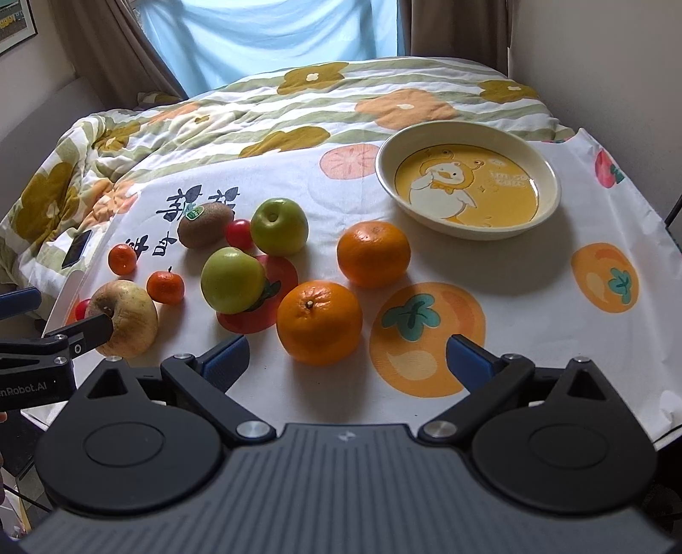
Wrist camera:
The breadth of the orange is about 2.3 in.
Of the orange and the cream bowl, the more distant from the viewpoint is the cream bowl.
Measured in 3D, the distance from the cream bowl near (550, 209) to the orange near (319, 323) is 8.9 in.
